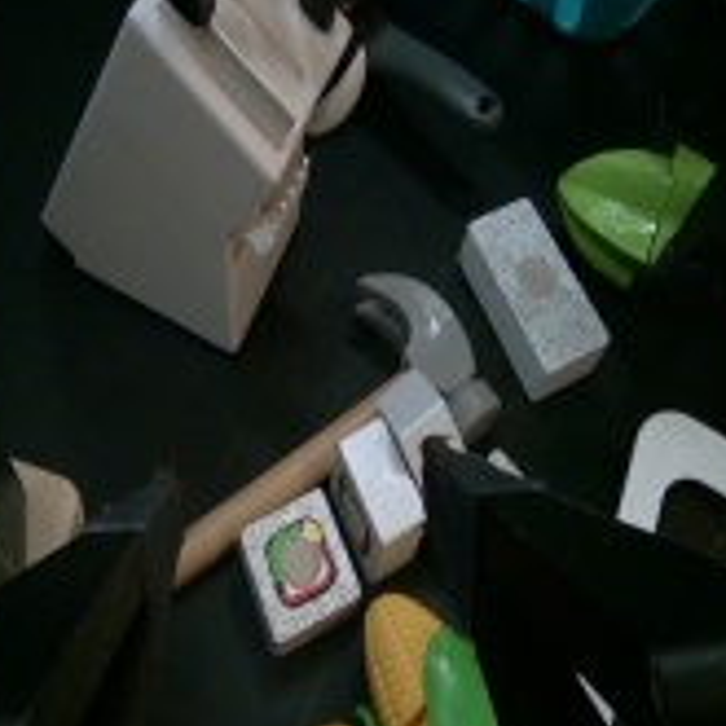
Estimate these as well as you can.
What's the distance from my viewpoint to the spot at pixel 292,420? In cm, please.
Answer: Depth: 31.8 centimeters.
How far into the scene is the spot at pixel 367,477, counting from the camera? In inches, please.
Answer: Roughly 10.8 inches from the viewpoint.
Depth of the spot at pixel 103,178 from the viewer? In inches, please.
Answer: 11.2 inches or so.
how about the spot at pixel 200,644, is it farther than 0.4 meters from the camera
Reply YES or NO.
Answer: NO.
